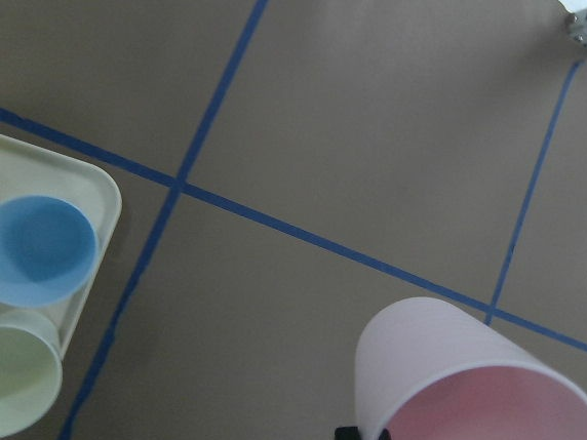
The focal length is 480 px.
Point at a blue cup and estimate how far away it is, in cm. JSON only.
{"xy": [48, 242], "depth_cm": 37.5}
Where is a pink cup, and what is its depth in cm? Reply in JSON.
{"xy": [443, 391], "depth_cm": 20.6}
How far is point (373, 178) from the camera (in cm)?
50.8
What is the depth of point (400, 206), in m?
0.525
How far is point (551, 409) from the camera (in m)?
0.178
